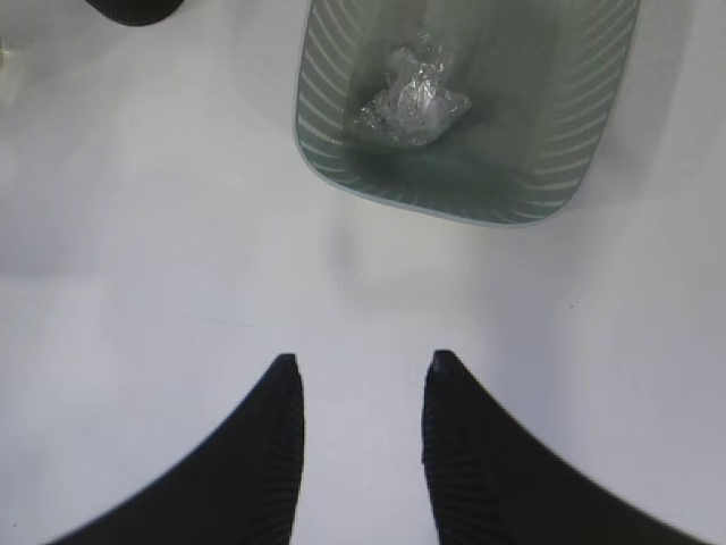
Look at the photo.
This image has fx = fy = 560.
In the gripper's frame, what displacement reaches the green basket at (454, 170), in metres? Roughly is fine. right 0.07, down 0.03 and forward 0.25
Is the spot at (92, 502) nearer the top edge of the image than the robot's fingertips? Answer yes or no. No
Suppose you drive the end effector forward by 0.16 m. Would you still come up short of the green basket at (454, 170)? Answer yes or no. Yes
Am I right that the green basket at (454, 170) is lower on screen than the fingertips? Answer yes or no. No
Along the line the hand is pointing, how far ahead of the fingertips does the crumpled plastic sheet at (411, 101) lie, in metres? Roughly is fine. 0.23
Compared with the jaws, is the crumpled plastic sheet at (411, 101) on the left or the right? right
